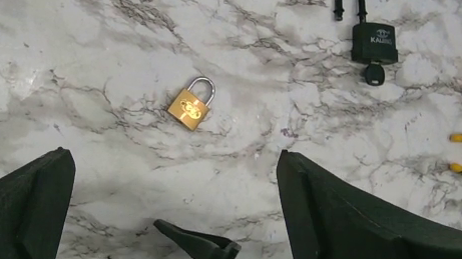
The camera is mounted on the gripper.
I'm trying to figure out the layout here. Is the small brass padlock located at x=187, y=108 on the left or the right of the black padlock located at x=373, y=38 in the photo?
left
In the image, going from the black padlock located at x=373, y=38 to the small brass padlock located at x=187, y=108, is the direction up or down?
down
Do you think the small brass padlock located at x=187, y=108 is too wide for the gripper fingers if they open to 0.01 metres?
yep
